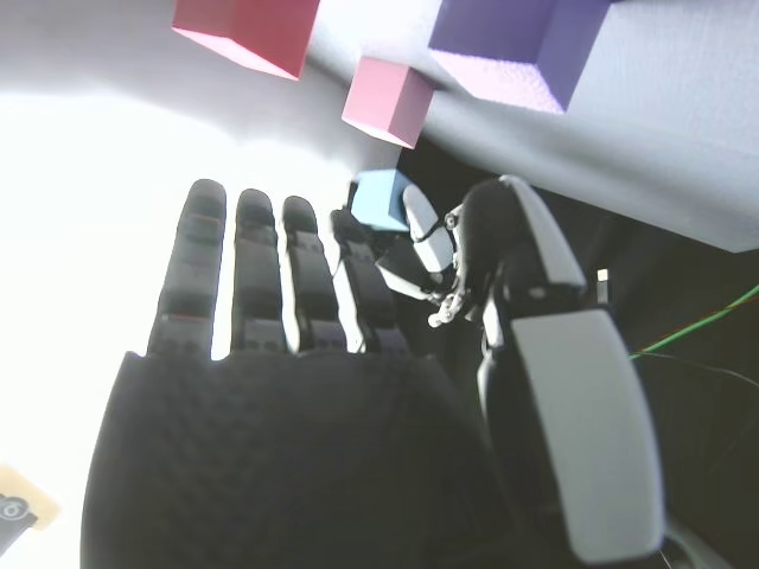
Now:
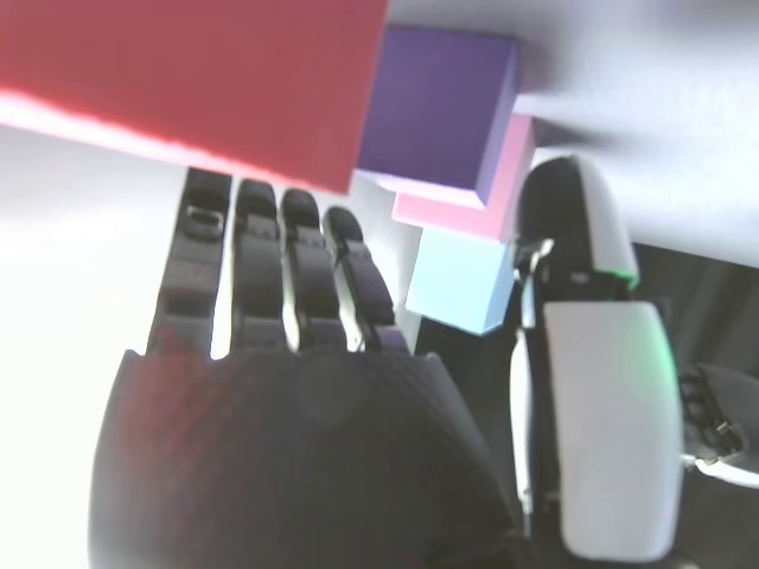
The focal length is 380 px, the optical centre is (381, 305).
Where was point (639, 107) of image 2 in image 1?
[441, 68]
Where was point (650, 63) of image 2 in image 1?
[425, 48]
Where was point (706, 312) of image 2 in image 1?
[589, 250]
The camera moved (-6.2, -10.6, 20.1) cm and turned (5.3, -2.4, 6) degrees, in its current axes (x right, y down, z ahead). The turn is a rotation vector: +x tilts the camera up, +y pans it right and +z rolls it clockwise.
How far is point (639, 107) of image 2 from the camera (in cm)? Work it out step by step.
In image 1: (441, 68)
Lens distortion: too large to triangulate
Depth by eye ≈ 15.4 cm
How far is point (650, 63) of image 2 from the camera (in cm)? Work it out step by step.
In image 1: (425, 48)
Lens distortion: too large to triangulate
Depth by eye ≈ 12.0 cm
